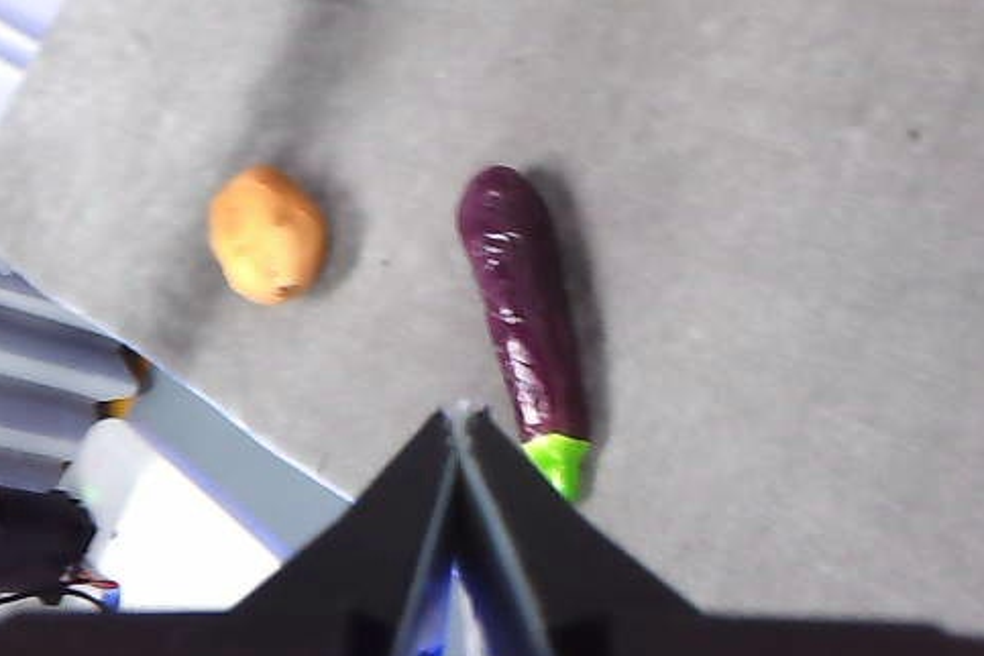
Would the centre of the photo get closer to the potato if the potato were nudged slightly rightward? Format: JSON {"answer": "yes"}
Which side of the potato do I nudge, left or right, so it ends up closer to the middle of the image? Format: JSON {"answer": "left"}
